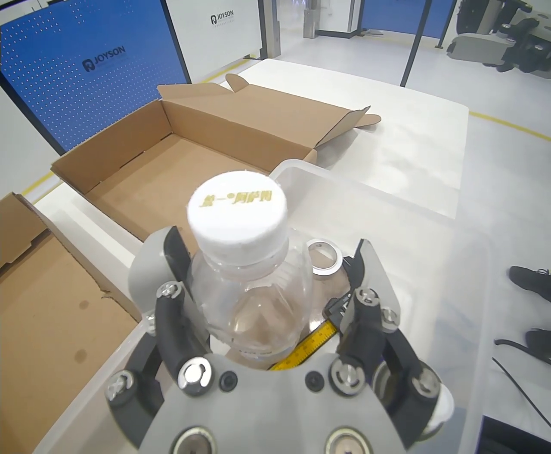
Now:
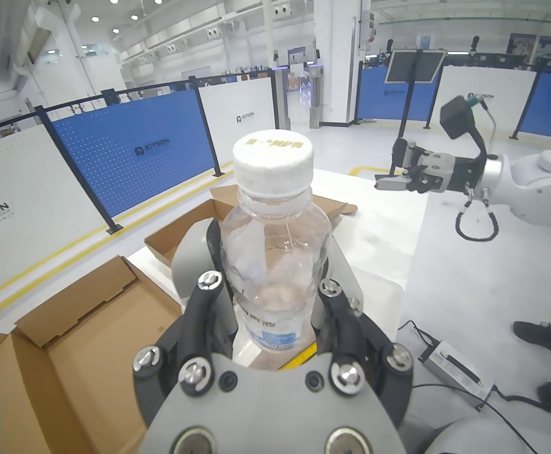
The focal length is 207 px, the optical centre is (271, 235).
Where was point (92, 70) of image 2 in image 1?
out of view
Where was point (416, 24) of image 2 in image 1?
out of view
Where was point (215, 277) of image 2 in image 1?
moved
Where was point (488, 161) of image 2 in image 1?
out of view
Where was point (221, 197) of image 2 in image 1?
[176, 99]
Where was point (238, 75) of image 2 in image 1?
out of view
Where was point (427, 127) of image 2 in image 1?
[439, 46]
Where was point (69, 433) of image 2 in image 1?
out of view
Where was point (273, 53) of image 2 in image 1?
out of view
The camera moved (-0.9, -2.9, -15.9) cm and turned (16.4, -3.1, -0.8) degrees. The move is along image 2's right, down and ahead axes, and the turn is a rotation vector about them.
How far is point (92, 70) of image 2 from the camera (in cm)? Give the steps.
Match in image 1: out of view, so can't triangulate
Depth by eye ≈ 235.5 cm
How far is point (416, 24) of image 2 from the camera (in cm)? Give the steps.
Match in image 1: out of view, so can't triangulate
Depth by eye ≈ 345.1 cm
